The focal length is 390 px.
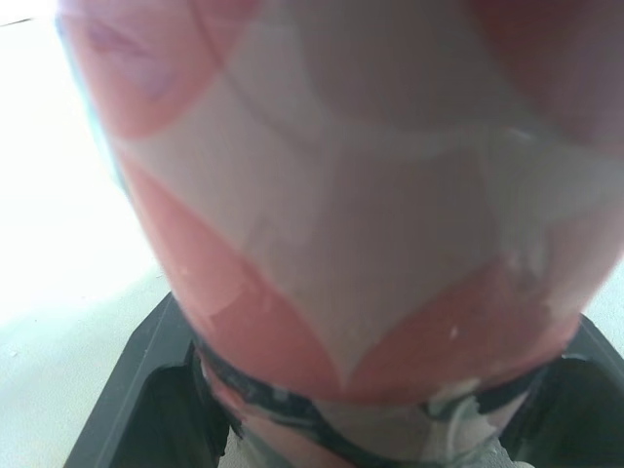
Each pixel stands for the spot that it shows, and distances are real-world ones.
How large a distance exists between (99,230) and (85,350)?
54mm

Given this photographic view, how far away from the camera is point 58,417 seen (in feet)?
0.298

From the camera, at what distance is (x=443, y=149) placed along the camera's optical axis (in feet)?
0.171

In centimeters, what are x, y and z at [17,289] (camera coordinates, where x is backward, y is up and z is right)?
(-12.3, -1.8, -9.6)

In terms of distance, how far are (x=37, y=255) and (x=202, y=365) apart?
10.6 centimetres

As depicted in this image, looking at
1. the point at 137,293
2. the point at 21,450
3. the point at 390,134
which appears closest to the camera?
the point at 390,134

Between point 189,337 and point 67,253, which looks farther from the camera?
point 67,253

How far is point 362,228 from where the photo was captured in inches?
2.12

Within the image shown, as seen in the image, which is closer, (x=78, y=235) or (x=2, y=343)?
(x=2, y=343)

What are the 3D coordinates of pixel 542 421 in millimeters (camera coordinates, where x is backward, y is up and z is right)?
(-66, -33, 40)

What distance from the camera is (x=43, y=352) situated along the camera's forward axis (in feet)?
0.344

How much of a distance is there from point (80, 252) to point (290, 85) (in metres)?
0.118

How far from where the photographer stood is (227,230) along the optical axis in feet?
0.193

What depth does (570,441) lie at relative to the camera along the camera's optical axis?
0.207 feet

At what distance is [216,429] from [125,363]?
2.1cm

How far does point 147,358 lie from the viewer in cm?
6.1

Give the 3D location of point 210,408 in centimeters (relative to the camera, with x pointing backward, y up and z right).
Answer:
(-6.7, -3.1, -1.8)

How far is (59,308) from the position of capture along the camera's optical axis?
11.6 cm

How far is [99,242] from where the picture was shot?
138 millimetres

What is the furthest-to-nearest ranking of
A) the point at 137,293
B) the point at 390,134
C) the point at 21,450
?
the point at 137,293
the point at 21,450
the point at 390,134

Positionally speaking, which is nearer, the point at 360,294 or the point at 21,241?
the point at 360,294

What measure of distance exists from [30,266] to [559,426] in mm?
155
